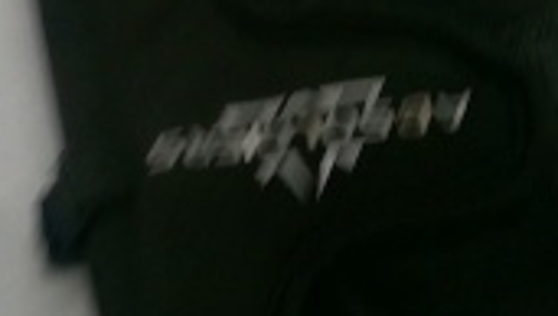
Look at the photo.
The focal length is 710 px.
Is the gap between the camera and the spot at pixel (409, 268) smaller than 70 millimeters?
No

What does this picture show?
A blurry, dark close-up of a black object with a silvery, angular logo on it, next to a pale surface at the left.

Measure the spot at pixel (409, 268) to the point at pixel (301, 1), straight line. (in mm)
43

How far does the point at pixel (301, 1) lie from the point of view of this shot? (in mm)
112

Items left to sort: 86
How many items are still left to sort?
There are 86 items left to sort.

